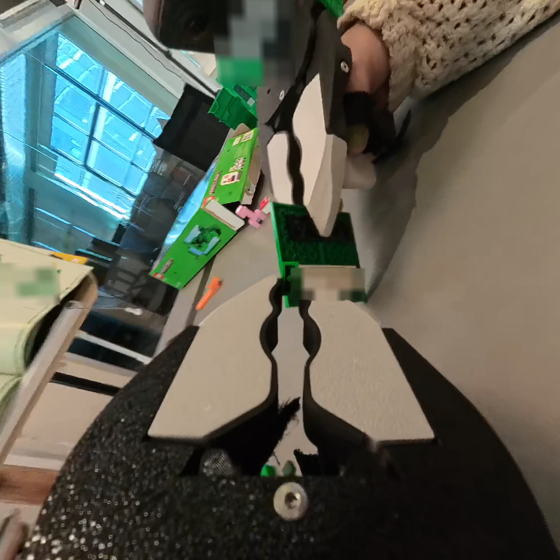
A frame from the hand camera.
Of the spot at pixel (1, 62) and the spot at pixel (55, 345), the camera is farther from the spot at pixel (1, 62).
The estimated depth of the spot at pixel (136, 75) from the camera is 3.93 meters.
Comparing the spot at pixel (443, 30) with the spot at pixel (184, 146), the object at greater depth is the spot at pixel (184, 146).
